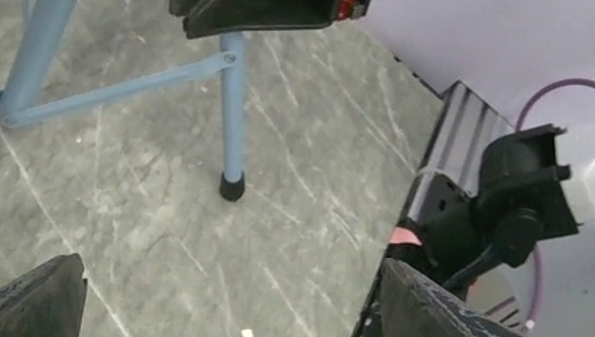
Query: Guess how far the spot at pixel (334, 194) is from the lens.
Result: ~22.3 in
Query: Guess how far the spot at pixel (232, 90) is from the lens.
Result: ~15.6 in
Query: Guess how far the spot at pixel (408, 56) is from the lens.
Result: ~32.0 in
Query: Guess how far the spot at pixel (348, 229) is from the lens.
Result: ~21.7 in
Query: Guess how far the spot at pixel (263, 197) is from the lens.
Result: ~20.3 in
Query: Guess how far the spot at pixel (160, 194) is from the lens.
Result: ~18.1 in
